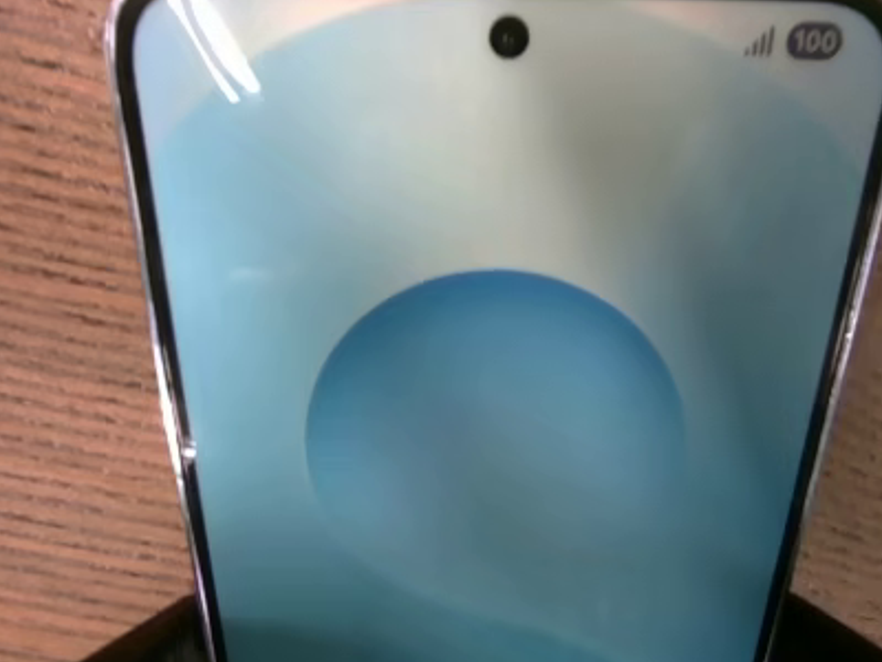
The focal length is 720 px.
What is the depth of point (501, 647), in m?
0.086
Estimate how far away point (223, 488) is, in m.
0.077
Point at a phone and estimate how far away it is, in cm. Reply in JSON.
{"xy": [506, 193], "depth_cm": 6.6}
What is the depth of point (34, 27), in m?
0.070
